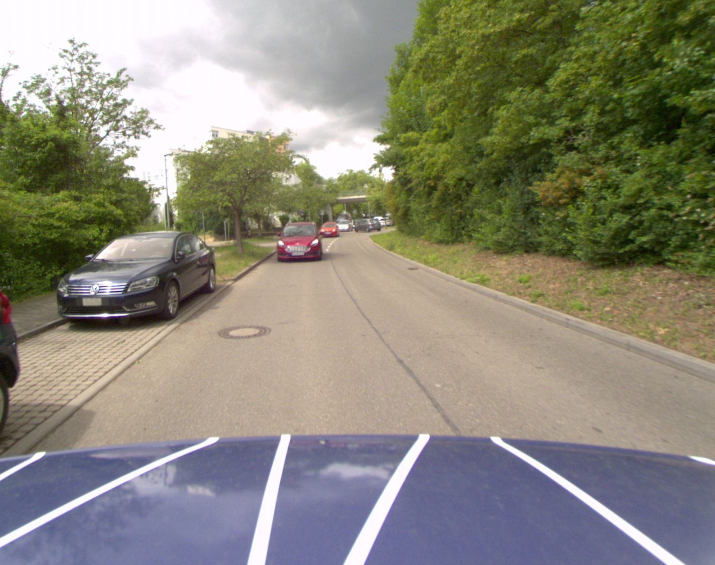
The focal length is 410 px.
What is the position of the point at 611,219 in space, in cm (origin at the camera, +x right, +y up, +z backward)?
(396, 107, -733)

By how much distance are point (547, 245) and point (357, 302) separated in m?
4.10

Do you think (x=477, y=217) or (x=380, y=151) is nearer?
(x=477, y=217)

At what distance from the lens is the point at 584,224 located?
7.53 metres

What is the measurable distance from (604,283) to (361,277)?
6426 millimetres

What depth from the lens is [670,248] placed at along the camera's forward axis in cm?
676

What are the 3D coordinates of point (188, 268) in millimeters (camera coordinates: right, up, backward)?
(-3258, 253, -7397)

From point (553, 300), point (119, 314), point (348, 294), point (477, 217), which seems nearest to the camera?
point (119, 314)

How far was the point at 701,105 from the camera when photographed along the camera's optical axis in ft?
16.9

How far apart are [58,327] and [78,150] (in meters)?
11.7

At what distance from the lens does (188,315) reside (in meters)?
7.44

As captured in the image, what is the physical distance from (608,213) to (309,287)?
6.43 metres

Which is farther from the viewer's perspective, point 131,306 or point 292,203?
point 292,203

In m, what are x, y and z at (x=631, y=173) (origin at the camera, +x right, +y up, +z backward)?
(4.18, 1.75, -7.09)

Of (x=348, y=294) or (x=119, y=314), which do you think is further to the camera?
(x=348, y=294)

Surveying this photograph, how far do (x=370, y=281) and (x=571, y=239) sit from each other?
497 cm

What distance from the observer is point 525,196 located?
31.3 ft

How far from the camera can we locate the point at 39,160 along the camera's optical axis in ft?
39.4

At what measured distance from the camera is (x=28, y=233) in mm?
9705

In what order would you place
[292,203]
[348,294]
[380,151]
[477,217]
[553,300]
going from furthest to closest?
[292,203] > [380,151] > [477,217] > [348,294] > [553,300]

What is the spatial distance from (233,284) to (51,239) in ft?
18.1

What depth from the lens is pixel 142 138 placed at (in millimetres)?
24455

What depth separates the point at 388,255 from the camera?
18.7 meters
